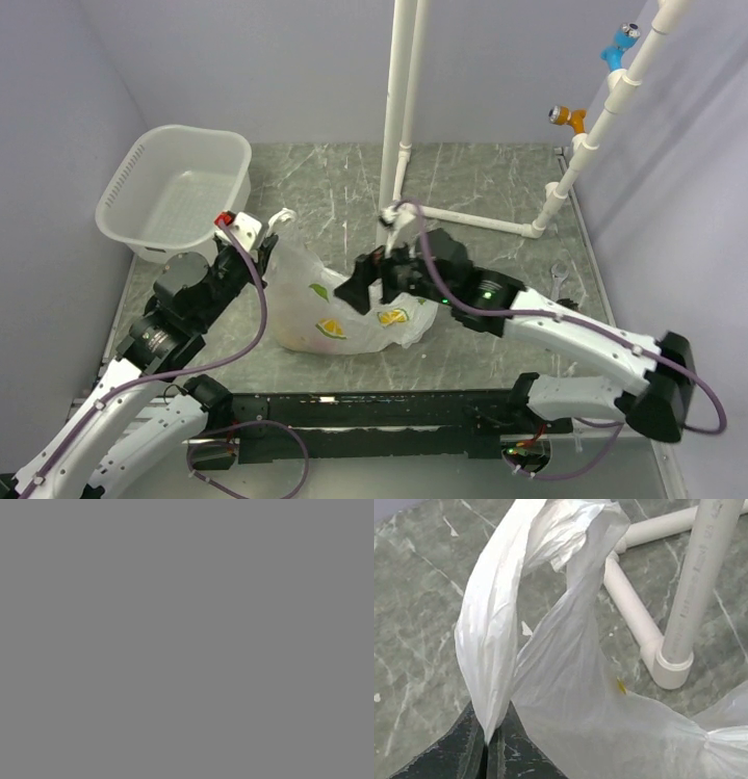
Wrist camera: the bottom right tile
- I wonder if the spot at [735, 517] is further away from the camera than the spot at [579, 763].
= Yep.
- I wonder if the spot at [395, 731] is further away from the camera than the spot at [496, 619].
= Yep.
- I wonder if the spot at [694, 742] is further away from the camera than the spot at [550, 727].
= Yep.
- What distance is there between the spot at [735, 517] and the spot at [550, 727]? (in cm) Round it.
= 21
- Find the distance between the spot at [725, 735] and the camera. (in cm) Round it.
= 21
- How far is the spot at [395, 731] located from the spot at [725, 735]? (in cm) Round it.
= 35
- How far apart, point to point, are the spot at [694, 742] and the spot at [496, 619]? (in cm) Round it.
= 13
